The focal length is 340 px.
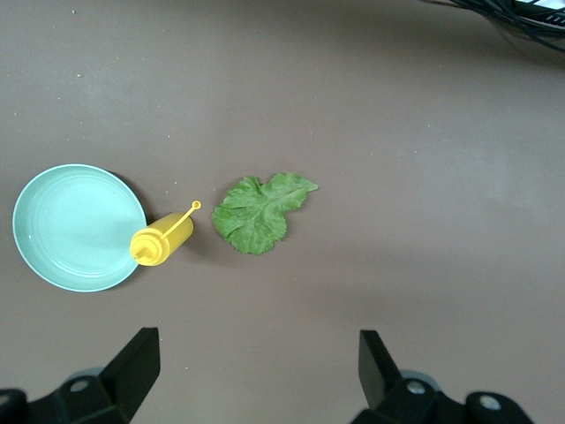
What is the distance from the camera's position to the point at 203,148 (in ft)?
1.746

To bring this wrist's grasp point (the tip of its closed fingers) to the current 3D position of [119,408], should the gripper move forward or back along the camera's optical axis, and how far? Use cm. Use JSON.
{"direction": "back", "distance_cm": 5.1}

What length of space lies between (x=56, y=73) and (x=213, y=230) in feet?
1.078

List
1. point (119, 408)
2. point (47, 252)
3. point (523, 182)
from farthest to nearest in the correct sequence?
point (523, 182) → point (47, 252) → point (119, 408)

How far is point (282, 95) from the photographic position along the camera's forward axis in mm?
528

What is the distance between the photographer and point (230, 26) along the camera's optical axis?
509 mm

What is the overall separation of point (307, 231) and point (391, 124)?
0.716 feet

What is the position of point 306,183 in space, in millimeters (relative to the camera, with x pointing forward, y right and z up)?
(545, 35, 48)

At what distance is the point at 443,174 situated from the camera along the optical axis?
0.560 meters

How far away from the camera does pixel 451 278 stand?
0.587 meters

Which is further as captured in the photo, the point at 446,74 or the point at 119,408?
the point at 446,74

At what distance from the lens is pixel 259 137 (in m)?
0.535

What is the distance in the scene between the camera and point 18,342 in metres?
0.562

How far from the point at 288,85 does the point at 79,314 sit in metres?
0.503

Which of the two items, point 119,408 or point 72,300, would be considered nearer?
point 119,408

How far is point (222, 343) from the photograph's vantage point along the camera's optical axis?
1.907 ft

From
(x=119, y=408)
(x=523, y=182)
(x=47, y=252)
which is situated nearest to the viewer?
(x=119, y=408)

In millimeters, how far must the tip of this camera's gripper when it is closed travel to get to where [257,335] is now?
445

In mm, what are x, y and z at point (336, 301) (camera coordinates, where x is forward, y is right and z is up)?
(581, 88, -150)

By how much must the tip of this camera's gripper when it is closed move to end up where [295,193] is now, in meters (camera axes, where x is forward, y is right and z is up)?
(0.375, 0.027, 0.092)

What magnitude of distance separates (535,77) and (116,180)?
67.8 centimetres

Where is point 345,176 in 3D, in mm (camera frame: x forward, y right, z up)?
(551, 98, 60)

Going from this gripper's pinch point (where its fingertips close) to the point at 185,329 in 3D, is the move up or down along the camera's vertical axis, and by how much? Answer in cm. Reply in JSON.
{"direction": "down", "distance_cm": 13.7}

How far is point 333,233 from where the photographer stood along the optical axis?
0.564 meters

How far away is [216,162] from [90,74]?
0.227 meters

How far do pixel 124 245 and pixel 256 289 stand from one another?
0.734 feet
